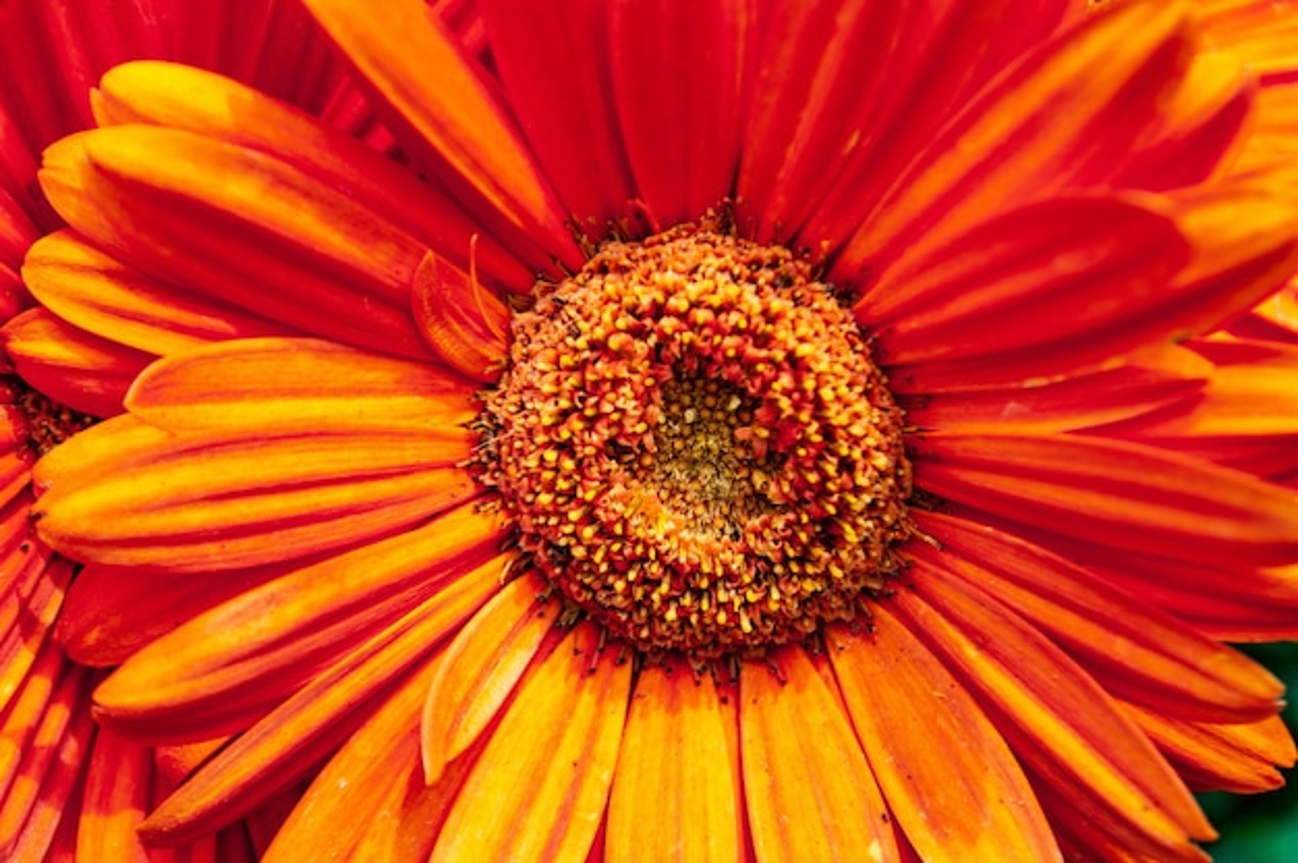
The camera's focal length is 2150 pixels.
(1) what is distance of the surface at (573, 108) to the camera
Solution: about 14.4 cm
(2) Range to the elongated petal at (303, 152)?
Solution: about 13.8 cm
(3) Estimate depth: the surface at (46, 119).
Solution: about 14.6 cm
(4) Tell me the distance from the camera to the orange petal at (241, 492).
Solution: about 13.9 cm
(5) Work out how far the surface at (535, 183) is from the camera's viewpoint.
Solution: about 14.7 cm
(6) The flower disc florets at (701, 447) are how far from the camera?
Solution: about 15.8 cm
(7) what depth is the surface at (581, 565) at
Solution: about 15.5 cm
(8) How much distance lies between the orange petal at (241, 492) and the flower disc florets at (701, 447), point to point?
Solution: about 3.6 cm
